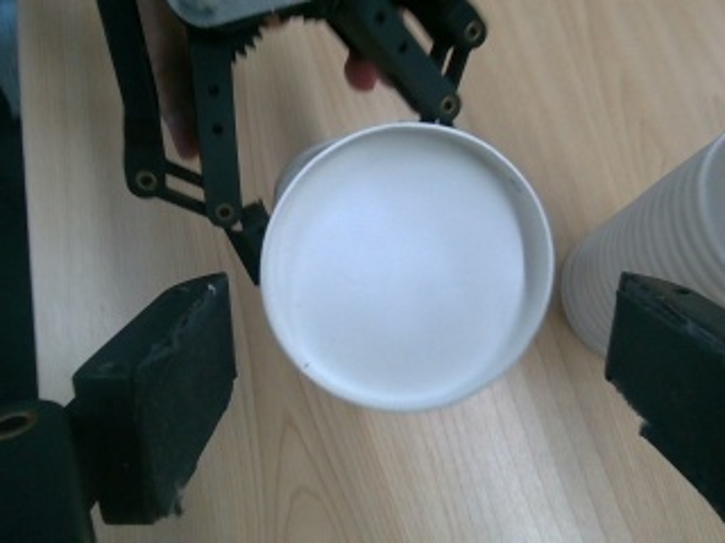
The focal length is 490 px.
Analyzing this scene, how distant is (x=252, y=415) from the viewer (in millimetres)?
216

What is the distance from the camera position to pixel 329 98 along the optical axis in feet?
0.89

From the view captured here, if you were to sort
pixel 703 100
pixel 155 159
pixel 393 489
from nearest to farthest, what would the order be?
pixel 155 159, pixel 393 489, pixel 703 100

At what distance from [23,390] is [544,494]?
264 millimetres

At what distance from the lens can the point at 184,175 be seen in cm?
14.2

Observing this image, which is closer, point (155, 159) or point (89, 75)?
point (155, 159)

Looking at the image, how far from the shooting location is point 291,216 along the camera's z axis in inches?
4.07

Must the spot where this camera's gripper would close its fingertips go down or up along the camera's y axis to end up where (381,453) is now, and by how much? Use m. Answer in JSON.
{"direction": "down", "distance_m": 0.073}

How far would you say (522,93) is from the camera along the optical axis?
28.2 cm

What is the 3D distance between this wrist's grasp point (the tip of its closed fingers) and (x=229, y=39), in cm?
8.2

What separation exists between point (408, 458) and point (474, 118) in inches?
7.19

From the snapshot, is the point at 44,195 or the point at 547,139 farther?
the point at 547,139

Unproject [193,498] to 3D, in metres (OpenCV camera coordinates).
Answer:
(-0.069, 0.094, 0.205)

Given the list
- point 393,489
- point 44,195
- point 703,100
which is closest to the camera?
point 393,489

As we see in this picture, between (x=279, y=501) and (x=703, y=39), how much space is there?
36.6cm

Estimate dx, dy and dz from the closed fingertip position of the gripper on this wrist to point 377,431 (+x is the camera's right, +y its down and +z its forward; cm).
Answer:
(-0.6, 6.4, 10.5)

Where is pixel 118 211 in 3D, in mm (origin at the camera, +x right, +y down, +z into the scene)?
(-118, -29, 243)

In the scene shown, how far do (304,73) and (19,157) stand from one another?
0.743ft

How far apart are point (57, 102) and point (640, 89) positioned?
0.33m

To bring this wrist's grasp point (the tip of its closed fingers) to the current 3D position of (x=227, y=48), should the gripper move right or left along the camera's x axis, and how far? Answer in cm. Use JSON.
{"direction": "left", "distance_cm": 4.7}

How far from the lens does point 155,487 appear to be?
0.07 metres

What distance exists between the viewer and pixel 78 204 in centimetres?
24.3

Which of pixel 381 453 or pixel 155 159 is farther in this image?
pixel 381 453

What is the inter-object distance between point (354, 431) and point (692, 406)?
162mm

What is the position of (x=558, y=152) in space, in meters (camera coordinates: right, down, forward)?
(0.109, -0.066, 0.271)

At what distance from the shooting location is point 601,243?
0.698ft

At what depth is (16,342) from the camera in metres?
0.27
